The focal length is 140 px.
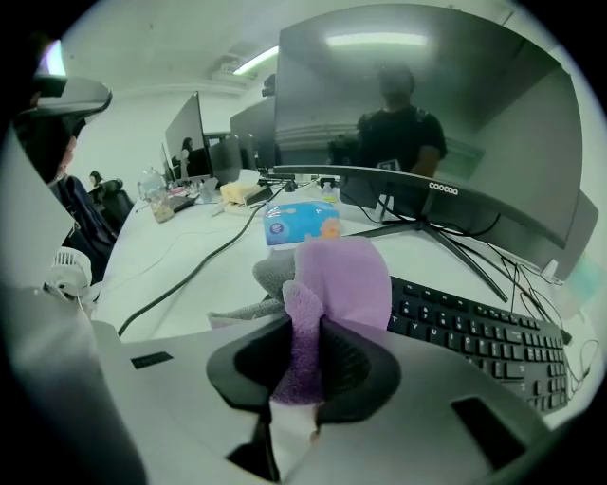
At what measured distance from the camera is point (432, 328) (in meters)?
0.092

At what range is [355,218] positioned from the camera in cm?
33.2

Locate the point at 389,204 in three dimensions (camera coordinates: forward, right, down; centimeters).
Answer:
(32.0, 19.9, -9.9)

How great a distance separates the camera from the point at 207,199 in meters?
0.561

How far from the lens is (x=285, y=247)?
246 mm

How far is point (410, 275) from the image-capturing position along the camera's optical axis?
0.181 metres

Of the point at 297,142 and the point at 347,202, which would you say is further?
the point at 347,202

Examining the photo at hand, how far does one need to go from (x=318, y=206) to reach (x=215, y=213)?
0.346m

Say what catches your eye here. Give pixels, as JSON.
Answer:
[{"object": "keyboard", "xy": [484, 336]}, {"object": "purple cloth", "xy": [346, 279]}, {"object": "monitor stand", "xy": [446, 242]}]

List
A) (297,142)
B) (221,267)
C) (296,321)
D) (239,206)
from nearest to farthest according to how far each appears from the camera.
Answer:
(296,321)
(221,267)
(297,142)
(239,206)

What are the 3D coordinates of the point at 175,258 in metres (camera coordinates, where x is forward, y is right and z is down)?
(0.234, -0.269, 0.028)

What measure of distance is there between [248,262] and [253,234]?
8.9 centimetres

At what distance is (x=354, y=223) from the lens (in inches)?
12.34

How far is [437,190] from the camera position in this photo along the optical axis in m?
0.159

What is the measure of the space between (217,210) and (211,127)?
457.0 cm

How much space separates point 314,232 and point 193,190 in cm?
100.7

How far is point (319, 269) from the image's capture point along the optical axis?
111 mm

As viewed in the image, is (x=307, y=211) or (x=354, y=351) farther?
(x=307, y=211)
